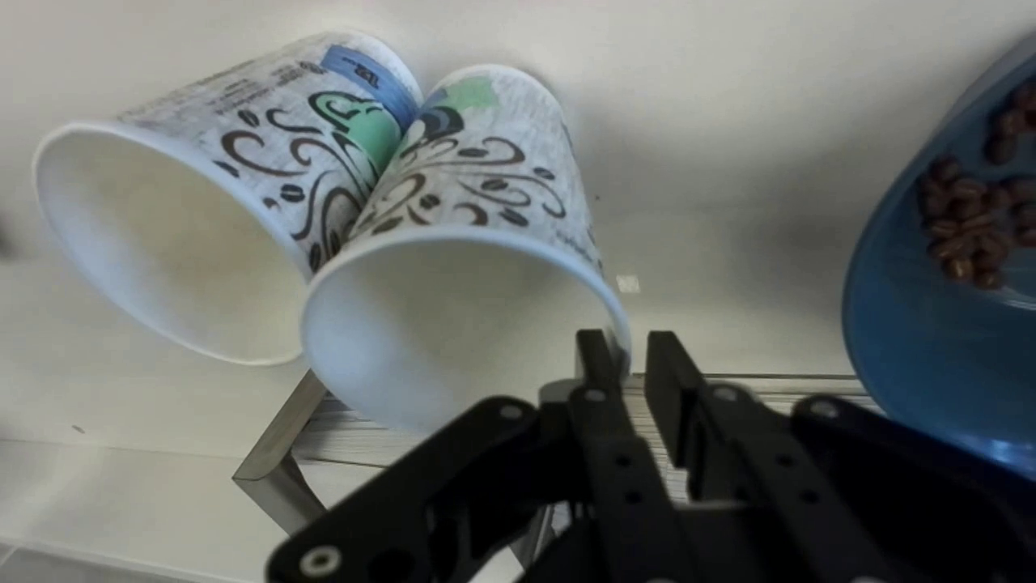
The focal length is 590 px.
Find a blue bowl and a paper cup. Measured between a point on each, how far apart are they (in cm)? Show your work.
Blue bowl: at (940, 334), depth ≈ 22.9 cm
Paper cup: at (246, 144), depth ≈ 16.1 cm
Difference across the image ≈ 24.3 cm
Depth difference = 22.9 − 16.1 = 6.8 cm
Straight-line distance = √(difference across the image² + depth difference²) = √(24.3² + 6.8²) = 25.2 cm
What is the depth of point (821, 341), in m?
0.277
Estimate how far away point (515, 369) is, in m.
0.184
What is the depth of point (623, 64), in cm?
21.5
